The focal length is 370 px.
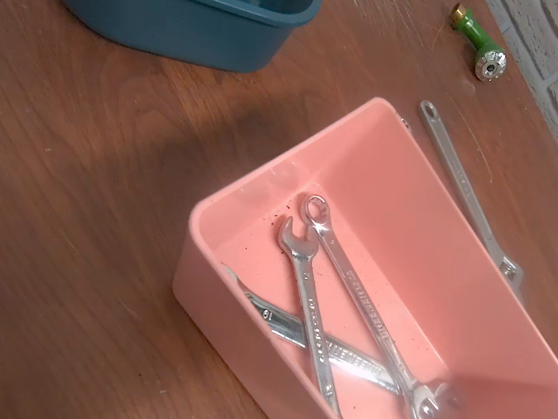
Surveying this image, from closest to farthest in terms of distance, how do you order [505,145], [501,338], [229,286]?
[229,286] → [501,338] → [505,145]

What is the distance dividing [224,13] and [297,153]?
0.342 ft

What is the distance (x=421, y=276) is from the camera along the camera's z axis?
267 mm

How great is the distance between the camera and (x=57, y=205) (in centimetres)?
21.2

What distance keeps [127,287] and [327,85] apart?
22.5cm

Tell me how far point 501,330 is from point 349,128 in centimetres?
17.0

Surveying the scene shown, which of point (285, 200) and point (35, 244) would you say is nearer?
point (35, 244)

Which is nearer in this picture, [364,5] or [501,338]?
[501,338]

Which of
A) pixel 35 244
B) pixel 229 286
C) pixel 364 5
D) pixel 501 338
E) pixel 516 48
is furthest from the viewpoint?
pixel 516 48

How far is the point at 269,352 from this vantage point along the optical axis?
0.152 m

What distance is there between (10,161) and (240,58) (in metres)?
0.146

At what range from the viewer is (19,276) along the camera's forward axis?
19.4cm

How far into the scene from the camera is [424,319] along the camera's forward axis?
279 millimetres

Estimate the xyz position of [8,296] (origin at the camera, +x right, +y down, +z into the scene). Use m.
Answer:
(-0.120, 0.038, 0.189)

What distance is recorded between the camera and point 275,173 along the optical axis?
187mm

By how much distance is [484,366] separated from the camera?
0.849 feet

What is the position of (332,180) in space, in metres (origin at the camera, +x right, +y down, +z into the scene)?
(0.042, -0.020, 0.283)

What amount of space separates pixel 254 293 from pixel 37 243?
0.110 meters

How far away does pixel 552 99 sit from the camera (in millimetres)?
599

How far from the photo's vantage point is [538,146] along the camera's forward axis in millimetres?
514

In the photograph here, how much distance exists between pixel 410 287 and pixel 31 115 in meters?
0.256

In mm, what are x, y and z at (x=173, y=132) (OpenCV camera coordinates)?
(-64, -44, 256)

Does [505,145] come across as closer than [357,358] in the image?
No
